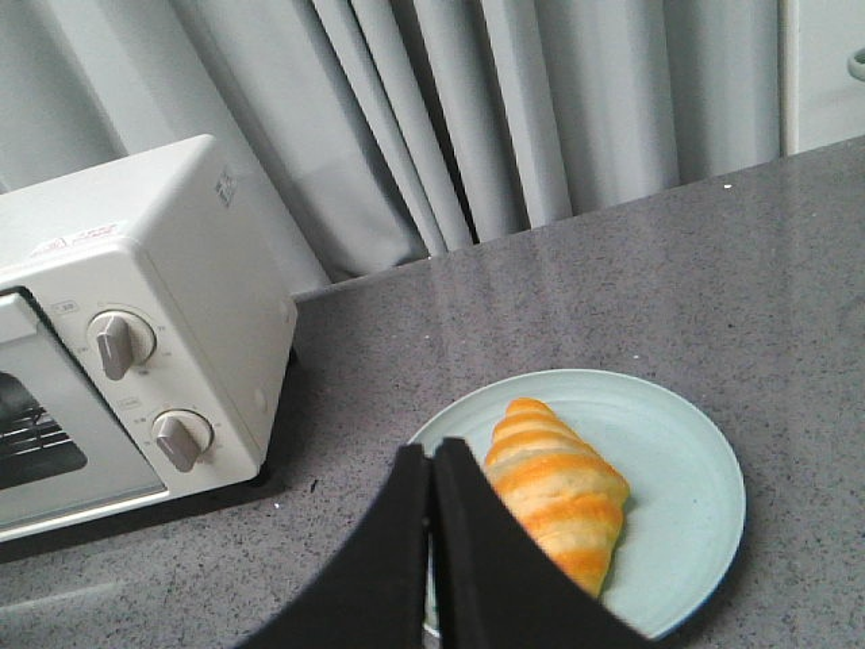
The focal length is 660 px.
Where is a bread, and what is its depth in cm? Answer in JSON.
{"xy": [562, 492], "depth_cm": 33.5}
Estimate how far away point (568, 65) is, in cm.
65.1
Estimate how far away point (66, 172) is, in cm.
66.2
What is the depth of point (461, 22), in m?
0.622
